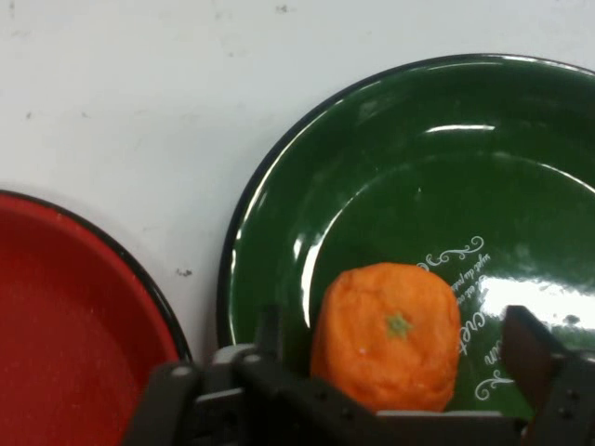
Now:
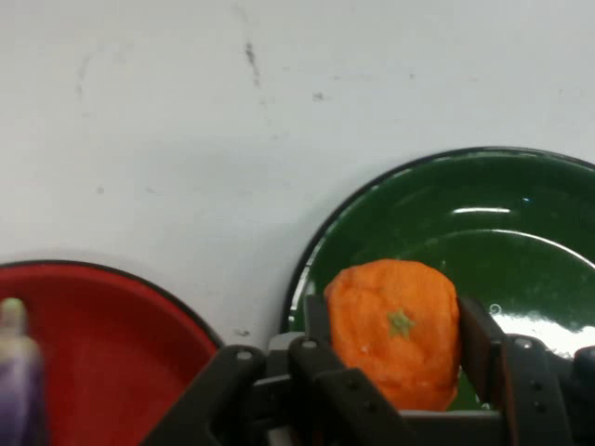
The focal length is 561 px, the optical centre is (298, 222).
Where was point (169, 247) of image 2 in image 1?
[104, 178]
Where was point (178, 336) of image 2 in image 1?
[102, 273]
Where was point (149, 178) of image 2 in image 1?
[83, 101]
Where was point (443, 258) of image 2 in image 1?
[419, 186]
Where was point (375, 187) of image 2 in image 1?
[339, 102]
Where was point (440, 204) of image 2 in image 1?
[414, 122]
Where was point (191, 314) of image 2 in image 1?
[116, 246]
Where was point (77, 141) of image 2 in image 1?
[5, 62]
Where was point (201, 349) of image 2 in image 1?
[126, 287]
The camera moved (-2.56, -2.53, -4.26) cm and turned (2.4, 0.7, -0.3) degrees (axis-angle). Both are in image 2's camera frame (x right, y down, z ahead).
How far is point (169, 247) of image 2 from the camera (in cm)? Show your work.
Match in image 1: (104, 178)
Lens distortion: small
With the camera's turn undone = (104, 178) rotated by (-2.4, -0.7, 0.3) degrees = (97, 200)
Disparity in x = 97 - 169 = -72 px
Pixels from centre = 97 - 298 = -201 px
Depth = (focal length * move right - pixels from centre * move ahead) / disparity = (561 * (-2.56) - (-201) * (-4.26)) / (-72) = (-1436.16 - 856.26) / (-72) = -2292.42 / (-72) = 31.8 cm
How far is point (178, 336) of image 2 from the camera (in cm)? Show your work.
Match in image 1: (102, 273)
Lens distortion: small
With the camera's turn undone = (102, 273) rotated by (-2.4, -0.7, 0.3) degrees = (93, 296)
Disparity in x = 93 - 178 = -85 px
Pixels from centre = 93 - 298 = -205 px
Depth = (focal length * move right - pixels from centre * move ahead) / disparity = (561 * (-2.56) - (-205) * (-4.26)) / (-85) = (-1436.16 - 873.3) / (-85) = -2309.46 / (-85) = 27.2 cm
